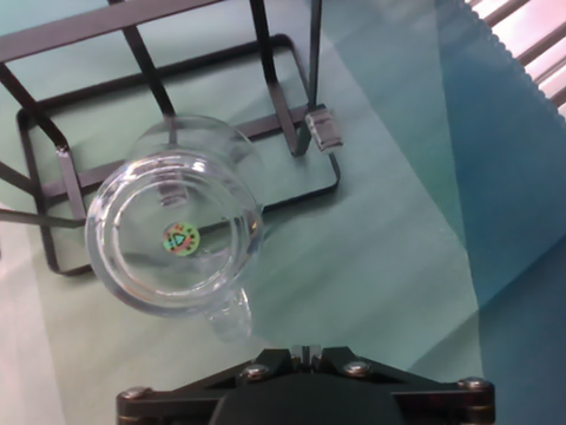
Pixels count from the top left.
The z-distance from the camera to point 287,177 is 38 cm.
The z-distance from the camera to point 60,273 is 36 cm.
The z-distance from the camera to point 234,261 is 23 cm.
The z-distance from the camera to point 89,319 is 36 cm.
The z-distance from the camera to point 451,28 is 40 cm.
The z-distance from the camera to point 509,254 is 36 cm.
